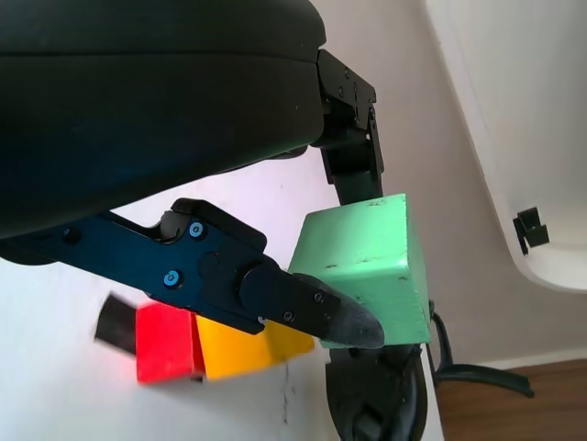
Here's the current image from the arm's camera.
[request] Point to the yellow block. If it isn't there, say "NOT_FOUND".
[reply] x=240, y=346
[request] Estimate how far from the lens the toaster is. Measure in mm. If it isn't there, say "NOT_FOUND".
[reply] NOT_FOUND
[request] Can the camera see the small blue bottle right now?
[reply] No.
